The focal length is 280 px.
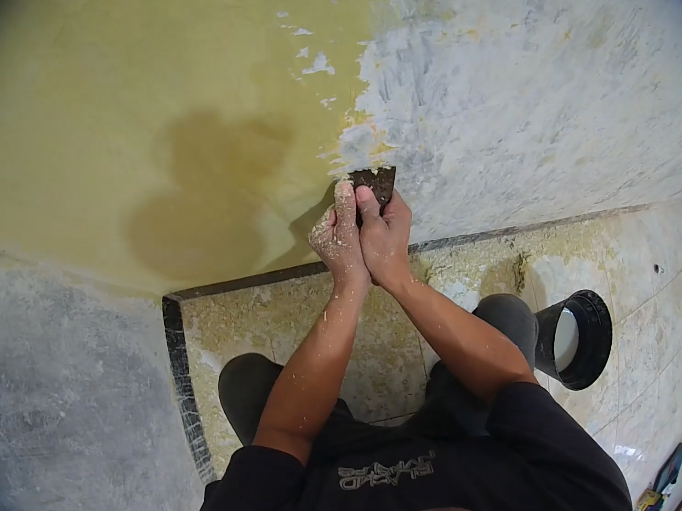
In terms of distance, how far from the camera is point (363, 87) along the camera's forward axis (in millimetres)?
187

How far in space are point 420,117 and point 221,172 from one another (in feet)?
0.654

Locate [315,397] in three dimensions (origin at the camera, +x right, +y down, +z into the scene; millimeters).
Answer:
(-32, 177, 321)

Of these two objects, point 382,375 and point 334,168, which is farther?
point 382,375

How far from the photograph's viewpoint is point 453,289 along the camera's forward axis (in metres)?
0.726

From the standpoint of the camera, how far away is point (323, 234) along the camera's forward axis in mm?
336

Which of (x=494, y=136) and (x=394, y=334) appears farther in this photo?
(x=394, y=334)

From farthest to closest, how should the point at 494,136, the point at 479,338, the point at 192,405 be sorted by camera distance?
1. the point at 192,405
2. the point at 479,338
3. the point at 494,136

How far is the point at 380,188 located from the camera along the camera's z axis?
32.6cm

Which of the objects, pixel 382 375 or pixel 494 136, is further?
pixel 382 375

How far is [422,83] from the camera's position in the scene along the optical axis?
0.187 m

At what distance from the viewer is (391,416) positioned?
0.664 metres

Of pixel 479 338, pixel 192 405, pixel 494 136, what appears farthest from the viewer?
pixel 192 405

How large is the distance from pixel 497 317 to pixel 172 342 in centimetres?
80.5

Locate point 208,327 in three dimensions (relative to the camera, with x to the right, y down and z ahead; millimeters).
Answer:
(-397, 214, 756)

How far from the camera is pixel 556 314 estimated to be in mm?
479

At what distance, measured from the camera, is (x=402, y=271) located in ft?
1.065

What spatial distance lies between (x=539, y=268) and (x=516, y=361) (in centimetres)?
59.5

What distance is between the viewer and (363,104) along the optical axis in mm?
208

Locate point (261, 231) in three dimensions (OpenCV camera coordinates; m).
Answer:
(-0.125, -0.039, 0.433)

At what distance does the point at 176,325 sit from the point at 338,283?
0.655 metres

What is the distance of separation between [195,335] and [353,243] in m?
0.675

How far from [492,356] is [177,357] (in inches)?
30.94
